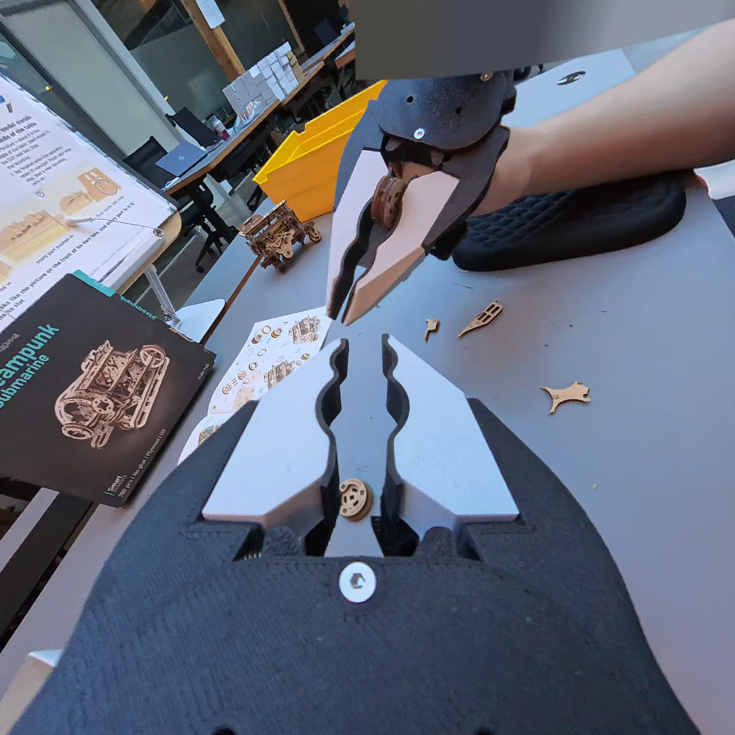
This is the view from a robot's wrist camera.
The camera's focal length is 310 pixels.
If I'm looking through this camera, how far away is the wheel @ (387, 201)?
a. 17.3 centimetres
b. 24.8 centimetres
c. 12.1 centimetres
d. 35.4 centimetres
a
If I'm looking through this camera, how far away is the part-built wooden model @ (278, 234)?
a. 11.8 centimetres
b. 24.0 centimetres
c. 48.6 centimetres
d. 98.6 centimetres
c
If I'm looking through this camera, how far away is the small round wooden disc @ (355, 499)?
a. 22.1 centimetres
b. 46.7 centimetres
a
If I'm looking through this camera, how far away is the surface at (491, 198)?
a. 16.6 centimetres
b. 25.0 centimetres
b
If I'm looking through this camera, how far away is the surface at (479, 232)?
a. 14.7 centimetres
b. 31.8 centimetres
b
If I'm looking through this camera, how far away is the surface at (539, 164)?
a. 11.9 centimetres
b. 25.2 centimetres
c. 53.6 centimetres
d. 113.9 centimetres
b
